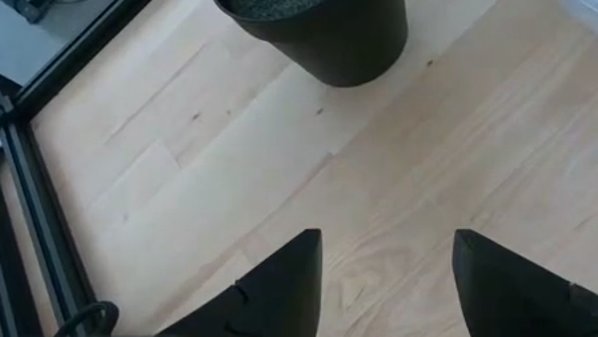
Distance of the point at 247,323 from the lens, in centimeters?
The camera is 6.2 centimeters from the point at 247,323.
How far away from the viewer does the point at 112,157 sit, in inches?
Depth: 15.7 inches.
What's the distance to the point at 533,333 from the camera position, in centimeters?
Around 6.4 centimeters.
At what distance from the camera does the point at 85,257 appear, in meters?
Maybe 0.368 meters.
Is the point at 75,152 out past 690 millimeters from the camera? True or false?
false
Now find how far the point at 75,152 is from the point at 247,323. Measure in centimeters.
41.5 centimeters or so.
